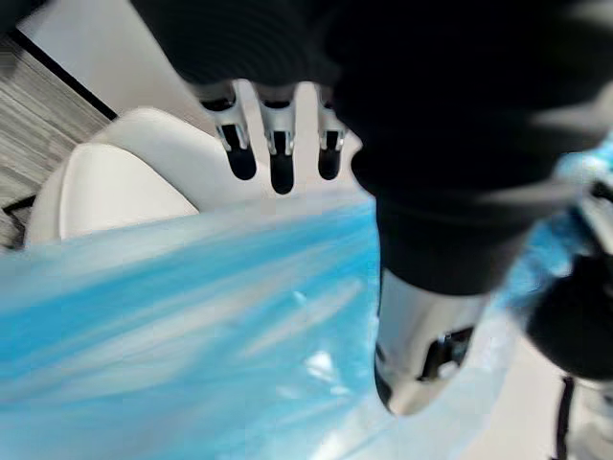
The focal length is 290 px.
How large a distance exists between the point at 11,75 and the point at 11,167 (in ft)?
1.466

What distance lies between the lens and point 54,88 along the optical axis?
3.955 feet

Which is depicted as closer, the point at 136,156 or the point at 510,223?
the point at 510,223

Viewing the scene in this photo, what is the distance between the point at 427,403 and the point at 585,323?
7.5 cm

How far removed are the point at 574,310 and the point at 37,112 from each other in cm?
155.5

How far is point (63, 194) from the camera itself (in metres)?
0.566

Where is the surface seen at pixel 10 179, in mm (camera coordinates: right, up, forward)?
(-896, 168, 840)

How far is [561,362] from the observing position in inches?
5.16

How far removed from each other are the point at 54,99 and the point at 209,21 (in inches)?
63.47

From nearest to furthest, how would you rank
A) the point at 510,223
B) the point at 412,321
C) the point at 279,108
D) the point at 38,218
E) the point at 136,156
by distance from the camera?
1. the point at 510,223
2. the point at 412,321
3. the point at 279,108
4. the point at 38,218
5. the point at 136,156

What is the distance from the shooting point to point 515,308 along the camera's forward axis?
0.129m

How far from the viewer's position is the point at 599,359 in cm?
11.6

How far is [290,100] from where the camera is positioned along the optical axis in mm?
125

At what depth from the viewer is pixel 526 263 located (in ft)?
0.408

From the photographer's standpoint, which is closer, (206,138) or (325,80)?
(325,80)

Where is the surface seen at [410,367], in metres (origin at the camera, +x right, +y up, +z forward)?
(0.025, -0.035, 0.077)

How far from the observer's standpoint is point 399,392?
85mm

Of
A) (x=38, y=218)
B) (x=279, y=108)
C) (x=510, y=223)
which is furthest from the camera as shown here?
(x=38, y=218)

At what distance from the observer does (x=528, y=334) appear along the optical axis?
136mm

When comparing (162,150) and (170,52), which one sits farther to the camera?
(162,150)

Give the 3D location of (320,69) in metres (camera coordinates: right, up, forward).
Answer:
(0.001, 0.036, 0.063)

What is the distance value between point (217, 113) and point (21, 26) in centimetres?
159.5

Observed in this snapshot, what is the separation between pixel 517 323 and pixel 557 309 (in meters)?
0.022
